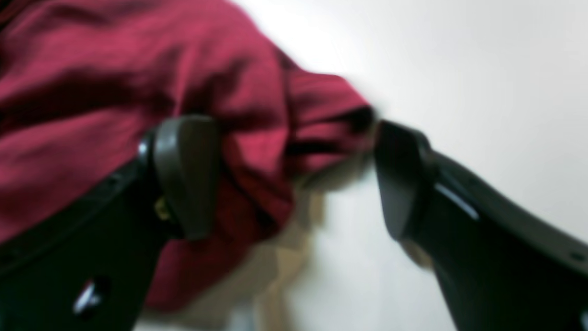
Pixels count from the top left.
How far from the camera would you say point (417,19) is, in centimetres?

About 12.0 cm

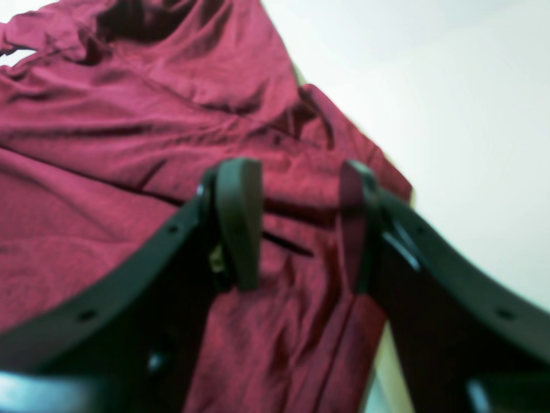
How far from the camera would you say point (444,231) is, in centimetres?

About 13.0 cm

